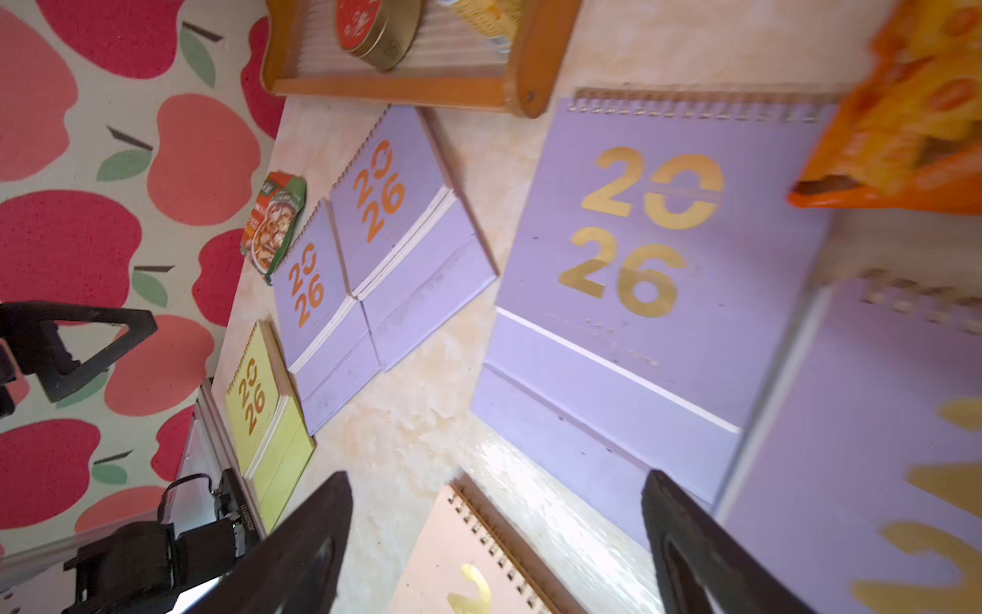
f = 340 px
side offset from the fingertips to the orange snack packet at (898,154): right by 14 cm
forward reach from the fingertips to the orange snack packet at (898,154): 7 cm
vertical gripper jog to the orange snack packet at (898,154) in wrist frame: up by 8 cm
